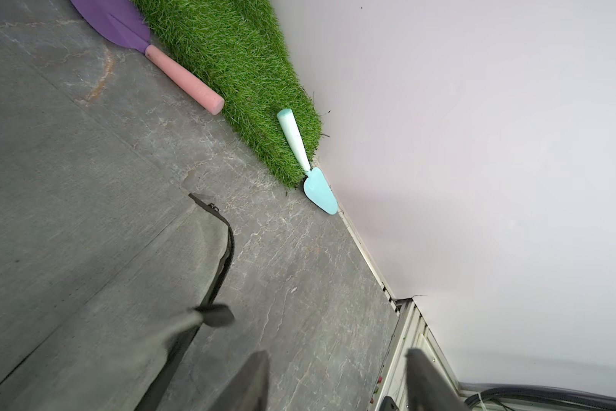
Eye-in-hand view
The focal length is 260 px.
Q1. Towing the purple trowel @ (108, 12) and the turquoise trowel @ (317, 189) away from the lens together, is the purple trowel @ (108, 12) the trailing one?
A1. yes

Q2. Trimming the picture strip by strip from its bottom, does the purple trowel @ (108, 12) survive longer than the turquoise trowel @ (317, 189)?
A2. yes

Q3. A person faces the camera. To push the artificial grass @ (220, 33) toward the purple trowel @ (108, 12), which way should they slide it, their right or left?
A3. right

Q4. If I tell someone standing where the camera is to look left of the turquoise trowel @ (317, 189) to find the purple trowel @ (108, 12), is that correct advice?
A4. yes

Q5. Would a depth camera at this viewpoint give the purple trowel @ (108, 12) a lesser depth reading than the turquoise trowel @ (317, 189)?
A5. yes

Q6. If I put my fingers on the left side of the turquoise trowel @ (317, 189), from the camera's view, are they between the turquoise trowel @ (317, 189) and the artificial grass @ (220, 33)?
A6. yes

